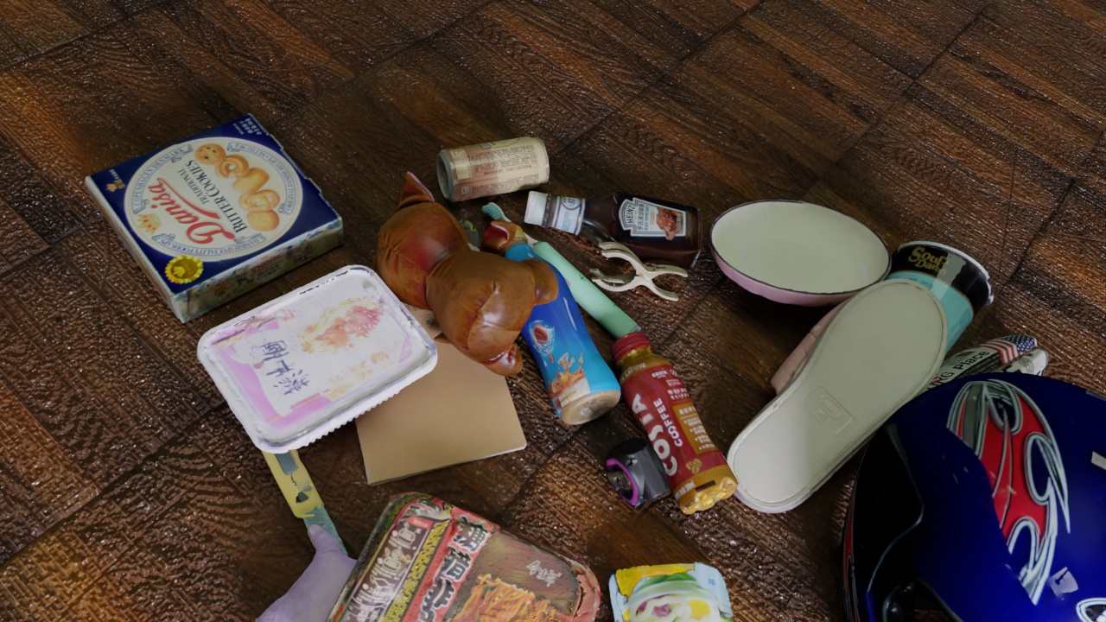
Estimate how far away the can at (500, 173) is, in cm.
88.5
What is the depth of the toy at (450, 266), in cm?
75.1
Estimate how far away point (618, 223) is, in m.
0.858
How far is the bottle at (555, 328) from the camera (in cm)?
78.5
